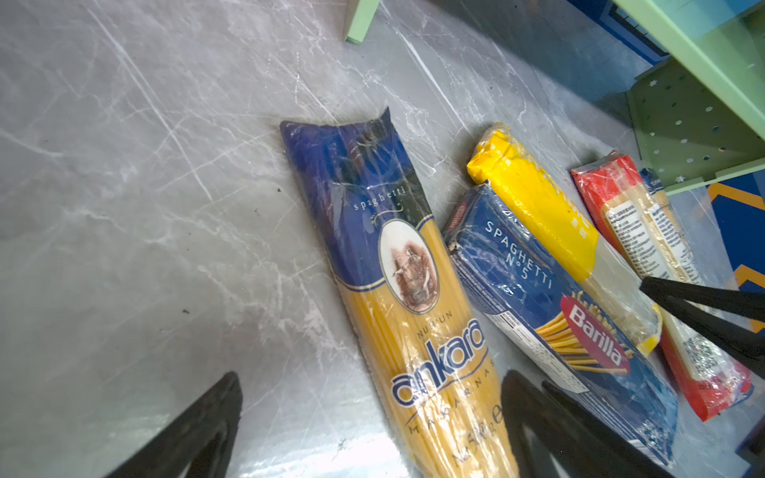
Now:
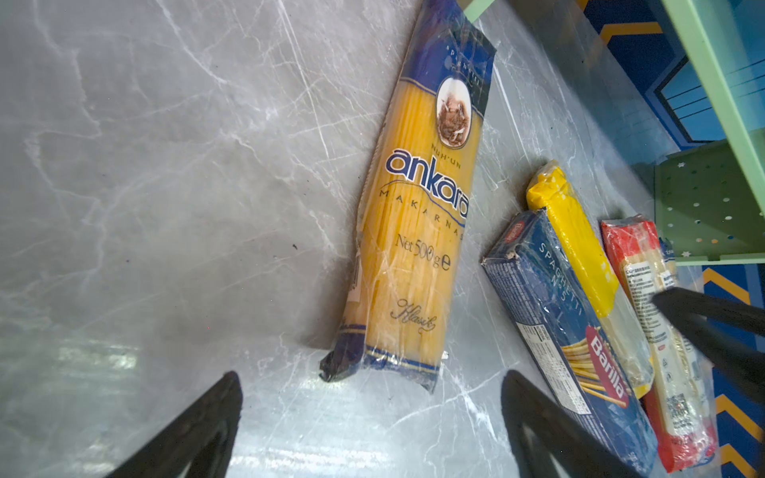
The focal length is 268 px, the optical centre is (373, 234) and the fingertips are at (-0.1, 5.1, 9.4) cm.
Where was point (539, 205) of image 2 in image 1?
[482, 178]
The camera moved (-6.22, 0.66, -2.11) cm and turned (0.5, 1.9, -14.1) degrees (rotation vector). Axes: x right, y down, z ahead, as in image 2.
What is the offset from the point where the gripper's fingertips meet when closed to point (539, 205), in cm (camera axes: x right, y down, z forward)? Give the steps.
In image 1: (482, 178)
Lens distortion: small
Without the rotation = (482, 178) rotated by (-0.5, -1.9, 14.1) degrees = (482, 208)
Parallax in x = 482 - 539 = -57 px
Pixels from centre = 482 - 373 = 109 px
Depth = (focal length × move right - pixels from centre × move ahead) / parallax = (268 × (-6.22) - 109 × (-2.11)) / (-57) = (-1666.96 - (-229.99)) / (-57) = -1436.97 / (-57) = 25.2 cm
Right of the camera ≈ 15.7 cm
Down from the camera ≈ -2.5 cm
Offset = (right, down, depth) - fingertips = (15.7, -2.5, 25.2) - (-0.1, 5.1, 9.4) = (15.8, -7.6, 15.8) cm
Is that point where the fingertips would close? no
